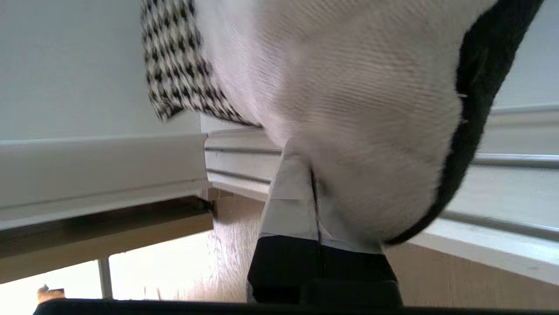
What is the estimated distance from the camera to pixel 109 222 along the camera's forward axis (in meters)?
0.588

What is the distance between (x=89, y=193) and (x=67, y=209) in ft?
0.116

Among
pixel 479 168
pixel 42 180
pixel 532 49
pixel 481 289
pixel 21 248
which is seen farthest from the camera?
pixel 21 248

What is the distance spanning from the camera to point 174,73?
270 mm

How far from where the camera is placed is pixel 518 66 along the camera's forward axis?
15.9 centimetres

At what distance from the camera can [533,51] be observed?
0.154 meters

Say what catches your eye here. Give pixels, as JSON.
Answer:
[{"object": "cream fabric", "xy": [371, 96]}]

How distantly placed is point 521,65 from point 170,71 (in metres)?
0.276

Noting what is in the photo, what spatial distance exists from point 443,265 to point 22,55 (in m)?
0.563

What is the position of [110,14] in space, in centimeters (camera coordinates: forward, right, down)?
(41.9, -25.5, -21.5)

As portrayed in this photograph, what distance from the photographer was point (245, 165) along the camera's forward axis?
0.423 m

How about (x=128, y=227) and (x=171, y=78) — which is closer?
(x=171, y=78)

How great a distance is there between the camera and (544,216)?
0.524 feet

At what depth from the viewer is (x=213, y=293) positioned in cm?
76.9

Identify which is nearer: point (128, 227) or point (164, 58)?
point (164, 58)

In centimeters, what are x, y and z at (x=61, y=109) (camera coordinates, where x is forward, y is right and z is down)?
(39.7, -31.1, -6.9)

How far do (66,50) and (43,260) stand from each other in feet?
1.226

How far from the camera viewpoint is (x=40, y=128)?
1.274 ft
